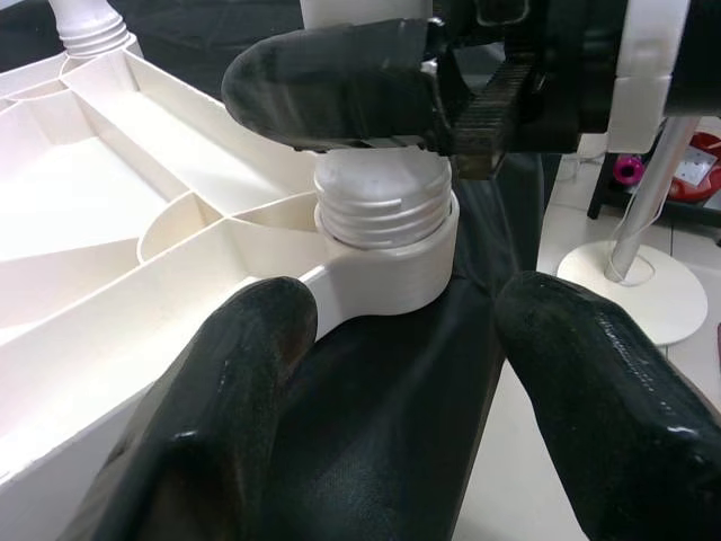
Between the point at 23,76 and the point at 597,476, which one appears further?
the point at 23,76

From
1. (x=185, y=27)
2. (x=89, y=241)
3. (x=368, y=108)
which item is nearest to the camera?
(x=368, y=108)

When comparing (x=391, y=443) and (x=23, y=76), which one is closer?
(x=391, y=443)

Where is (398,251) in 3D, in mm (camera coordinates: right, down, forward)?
(11, -6, 153)

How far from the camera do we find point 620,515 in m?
0.061

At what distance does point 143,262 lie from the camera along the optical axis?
6.53 inches

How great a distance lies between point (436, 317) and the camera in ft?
0.571

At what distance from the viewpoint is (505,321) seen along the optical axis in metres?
0.094

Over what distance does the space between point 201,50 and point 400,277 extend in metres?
0.297

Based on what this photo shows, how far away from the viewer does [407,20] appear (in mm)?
92

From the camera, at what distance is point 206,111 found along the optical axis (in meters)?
0.253

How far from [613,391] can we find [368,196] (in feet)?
0.304

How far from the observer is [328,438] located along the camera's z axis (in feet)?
0.464

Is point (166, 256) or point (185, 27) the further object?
point (185, 27)

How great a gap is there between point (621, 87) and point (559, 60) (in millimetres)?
14

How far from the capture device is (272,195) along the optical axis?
225 mm

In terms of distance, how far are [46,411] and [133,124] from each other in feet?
0.635

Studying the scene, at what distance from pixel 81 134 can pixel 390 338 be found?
245 millimetres

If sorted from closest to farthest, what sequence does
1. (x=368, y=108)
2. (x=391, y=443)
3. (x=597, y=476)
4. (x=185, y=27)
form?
(x=597, y=476) → (x=368, y=108) → (x=391, y=443) → (x=185, y=27)

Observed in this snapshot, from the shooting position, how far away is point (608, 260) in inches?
34.69

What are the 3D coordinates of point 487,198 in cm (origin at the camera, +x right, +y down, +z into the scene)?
(5.9, -3.5, 22.3)

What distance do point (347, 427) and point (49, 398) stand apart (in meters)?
0.095

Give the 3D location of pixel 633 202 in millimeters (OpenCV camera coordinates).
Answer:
(469, -119, 796)
